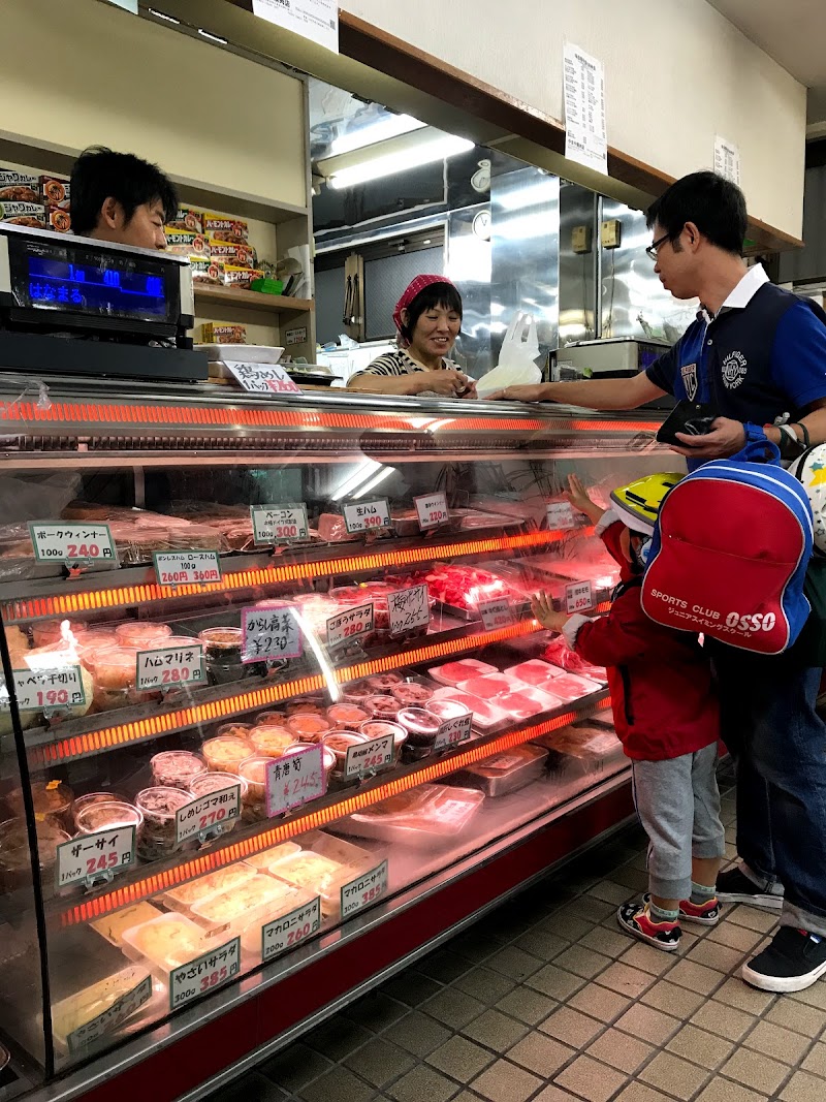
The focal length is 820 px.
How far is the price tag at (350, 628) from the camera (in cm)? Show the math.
Edges: (326, 636), (374, 614)
Actual span ≈ 15.1 cm
Span in pixels = sqrt((374 - 326)^2 + (636 - 614)^2) = 53 px
Distance = focal length * actual span / span in pixels = 820 * 15.1 / 53 = 233.6 cm
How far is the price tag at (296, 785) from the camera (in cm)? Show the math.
Edges: (320, 743), (268, 817)
Actual span ≈ 23.5 cm
Span in pixels = sqrt((320 - 268)^2 + (817 - 743)^2) = 90 px
Distance = focal length * actual span / span in pixels = 820 * 23.5 / 90 = 214.1 cm
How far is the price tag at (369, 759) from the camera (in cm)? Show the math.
Edges: (344, 765), (394, 749)
Actual span ≈ 14.9 cm
Span in pixels = sqrt((394 - 344)^2 + (765 - 749)^2) = 52 px
Distance = focal length * actual span / span in pixels = 820 * 14.9 / 52 = 235.0 cm
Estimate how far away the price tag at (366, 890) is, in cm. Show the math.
Edges: (385, 860), (342, 918)
Actual span ≈ 19.3 cm
Span in pixels = sqrt((385 - 342)^2 + (918 - 860)^2) = 72 px
Distance = focal length * actual span / span in pixels = 820 * 19.3 / 72 = 219.8 cm
